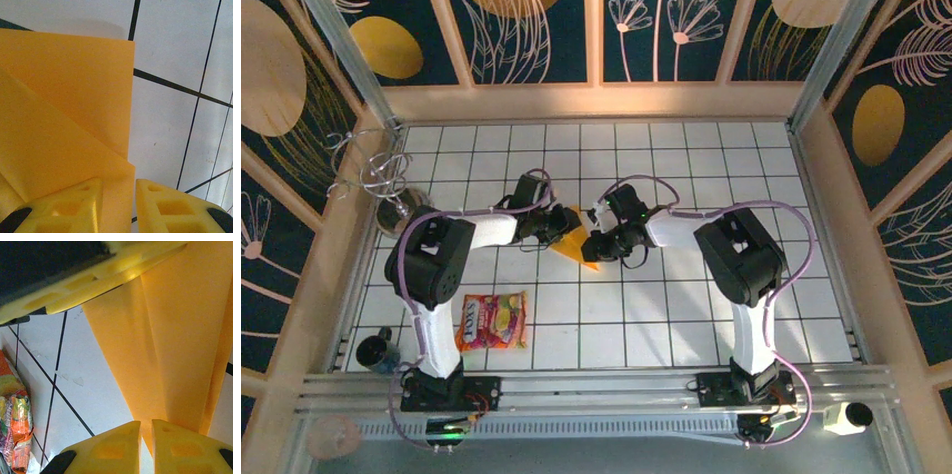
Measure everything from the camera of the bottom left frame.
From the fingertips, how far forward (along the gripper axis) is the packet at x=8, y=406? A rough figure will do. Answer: About 9 centimeters.
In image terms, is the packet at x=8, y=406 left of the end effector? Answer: yes
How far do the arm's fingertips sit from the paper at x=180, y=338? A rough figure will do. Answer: approx 5 centimeters
